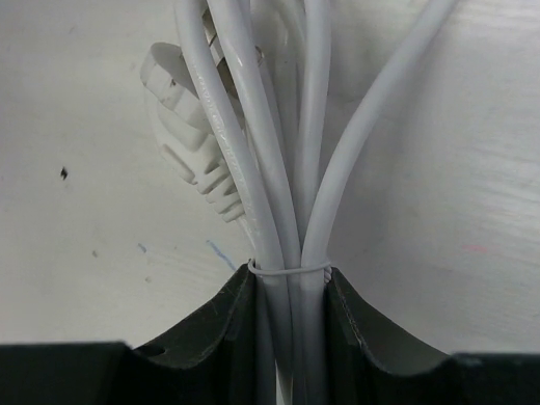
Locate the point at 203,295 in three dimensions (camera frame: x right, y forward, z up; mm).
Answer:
(-32, 198, -45)

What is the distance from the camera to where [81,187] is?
202 millimetres

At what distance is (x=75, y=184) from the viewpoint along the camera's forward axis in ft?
0.664

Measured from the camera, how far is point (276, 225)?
118 mm

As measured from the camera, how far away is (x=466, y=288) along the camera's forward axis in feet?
0.492

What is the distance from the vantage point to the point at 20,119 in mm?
201

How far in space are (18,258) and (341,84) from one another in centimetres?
20.6

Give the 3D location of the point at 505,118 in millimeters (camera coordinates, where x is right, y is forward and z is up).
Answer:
(75, 127, 27)

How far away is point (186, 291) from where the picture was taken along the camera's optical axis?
0.659 ft

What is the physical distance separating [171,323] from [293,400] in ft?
0.371

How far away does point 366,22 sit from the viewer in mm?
133

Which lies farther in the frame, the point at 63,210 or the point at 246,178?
the point at 63,210

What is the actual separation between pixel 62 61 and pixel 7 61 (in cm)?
3.1

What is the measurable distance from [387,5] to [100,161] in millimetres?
137

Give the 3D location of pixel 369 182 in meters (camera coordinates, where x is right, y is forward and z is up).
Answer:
(0.037, 0.150, 0.007)

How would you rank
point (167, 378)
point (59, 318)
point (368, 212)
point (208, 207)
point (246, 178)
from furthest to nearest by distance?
point (59, 318) > point (208, 207) > point (368, 212) > point (246, 178) > point (167, 378)

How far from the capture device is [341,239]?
16.2 cm

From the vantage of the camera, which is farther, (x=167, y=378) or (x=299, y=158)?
(x=299, y=158)

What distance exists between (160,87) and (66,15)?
0.086 m

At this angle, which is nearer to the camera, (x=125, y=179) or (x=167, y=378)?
(x=167, y=378)

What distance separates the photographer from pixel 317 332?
0.377ft

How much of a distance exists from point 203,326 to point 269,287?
0.031 meters

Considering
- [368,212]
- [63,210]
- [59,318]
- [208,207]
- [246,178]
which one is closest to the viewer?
[246,178]
